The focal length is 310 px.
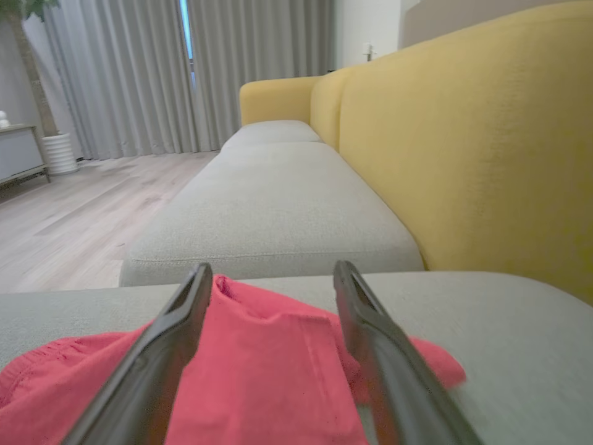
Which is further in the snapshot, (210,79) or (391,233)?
(210,79)

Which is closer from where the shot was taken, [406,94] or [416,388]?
[416,388]

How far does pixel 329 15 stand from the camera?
3.108 metres

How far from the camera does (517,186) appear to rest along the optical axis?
17.56 inches

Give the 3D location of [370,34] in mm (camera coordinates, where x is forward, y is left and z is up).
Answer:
(2001, -449, 1154)

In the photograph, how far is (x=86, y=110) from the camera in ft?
10.596

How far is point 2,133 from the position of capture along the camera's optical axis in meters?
2.015

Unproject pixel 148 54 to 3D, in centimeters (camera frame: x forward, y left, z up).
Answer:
(310.1, 151.7, 172.7)

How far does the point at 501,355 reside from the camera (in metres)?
0.267

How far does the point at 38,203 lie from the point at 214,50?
87.07 inches

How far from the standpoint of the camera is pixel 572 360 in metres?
0.262

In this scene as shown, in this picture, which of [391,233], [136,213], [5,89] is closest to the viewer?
[391,233]

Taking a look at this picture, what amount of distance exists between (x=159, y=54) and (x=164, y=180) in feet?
5.354

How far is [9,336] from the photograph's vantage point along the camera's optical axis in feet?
0.889

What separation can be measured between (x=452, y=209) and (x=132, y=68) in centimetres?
363.9

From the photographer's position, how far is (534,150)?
16.74 inches

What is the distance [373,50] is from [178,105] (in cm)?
221.8

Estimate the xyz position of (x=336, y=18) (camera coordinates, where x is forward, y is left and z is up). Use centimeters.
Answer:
(303.0, -36.6, 191.0)

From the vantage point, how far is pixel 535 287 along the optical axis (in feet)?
1.259

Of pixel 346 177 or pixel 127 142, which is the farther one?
pixel 127 142

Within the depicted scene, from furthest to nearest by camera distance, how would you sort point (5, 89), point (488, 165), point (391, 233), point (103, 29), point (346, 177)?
point (103, 29) > point (5, 89) > point (346, 177) > point (391, 233) > point (488, 165)

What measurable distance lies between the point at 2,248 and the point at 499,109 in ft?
6.272

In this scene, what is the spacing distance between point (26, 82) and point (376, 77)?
3.310 m
